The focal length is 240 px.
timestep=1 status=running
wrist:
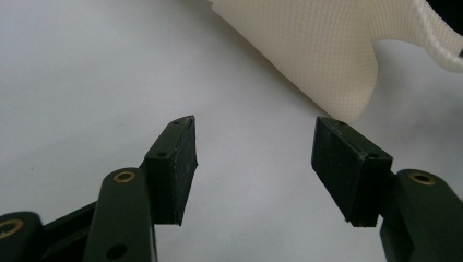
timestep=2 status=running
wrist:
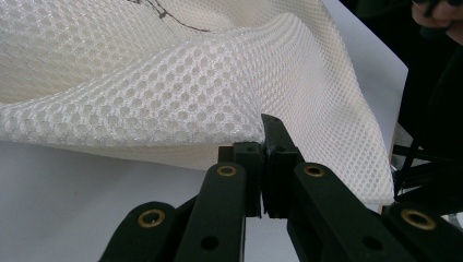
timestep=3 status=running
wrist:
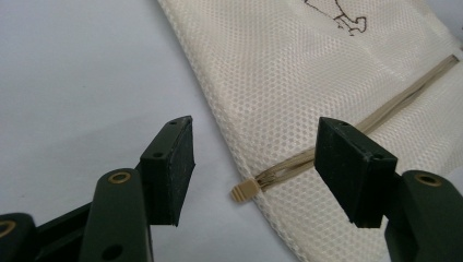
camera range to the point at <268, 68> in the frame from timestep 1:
24.3 cm
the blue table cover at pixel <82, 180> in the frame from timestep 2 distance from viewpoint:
14.1 cm
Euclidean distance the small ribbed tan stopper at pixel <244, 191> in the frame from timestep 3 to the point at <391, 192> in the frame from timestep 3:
9.4 cm
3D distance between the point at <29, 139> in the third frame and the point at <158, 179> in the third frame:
11.1 cm
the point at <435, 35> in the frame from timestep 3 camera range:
33.4 cm
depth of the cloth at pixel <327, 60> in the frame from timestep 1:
19.9 cm
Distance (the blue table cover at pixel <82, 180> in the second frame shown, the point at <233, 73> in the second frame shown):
11.0 cm
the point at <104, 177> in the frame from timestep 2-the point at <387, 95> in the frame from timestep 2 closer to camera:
the point at <104, 177> in the frame from timestep 2
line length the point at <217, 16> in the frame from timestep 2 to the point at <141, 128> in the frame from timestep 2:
19.0 cm
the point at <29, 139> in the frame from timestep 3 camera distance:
13.4 cm
